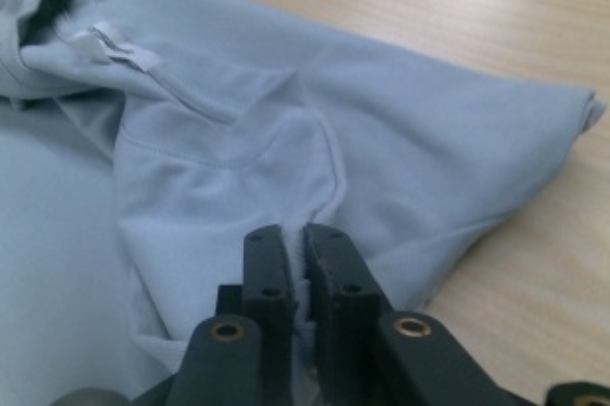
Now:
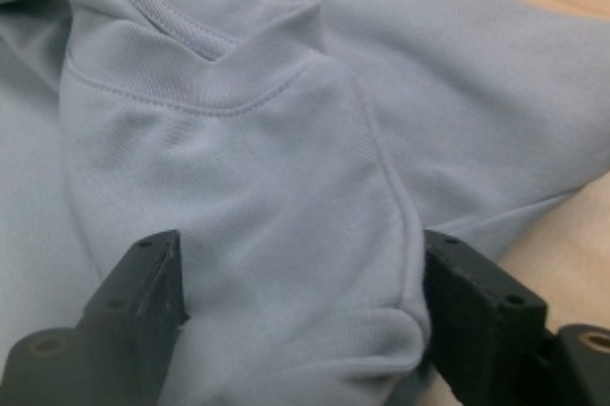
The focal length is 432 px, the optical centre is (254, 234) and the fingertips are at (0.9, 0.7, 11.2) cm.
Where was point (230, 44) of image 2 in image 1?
[240, 110]
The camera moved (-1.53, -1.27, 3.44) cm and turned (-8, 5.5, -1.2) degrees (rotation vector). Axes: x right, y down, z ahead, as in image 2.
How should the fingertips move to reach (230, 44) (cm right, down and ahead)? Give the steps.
Match in image 1: (240, 110)
Lens distortion: small
With the camera's turn undone = (240, 110) rotated by (8, -5.5, 1.2) degrees = (200, 39)
Shift in x = 200 - 230 = -30 px
Pixels from centre = 200 - 254 = -54 px
Depth = (focal length * move right - pixels from centre * move ahead) / shift = (432 * (-1.53) - (-54) * 3.44) / (-30) = (-660.96 - (-185.76)) / (-30) = -475.2 / (-30) = 15.8 cm
Right of the camera = (x - centre x) * depth / focal length = (230 - 254) * 15.8 / 432 = -0.9 cm
Down from the camera = (y - centre y) * depth / focal length = (44 - 234) * 15.8 / 432 = -6.9 cm
Offset = (right, down, depth) - fingertips = (-0.9, -6.9, 15.8) - (0.9, 0.7, 11.2) = (-1.8, -7.6, 4.6) cm
Between the fingers? no
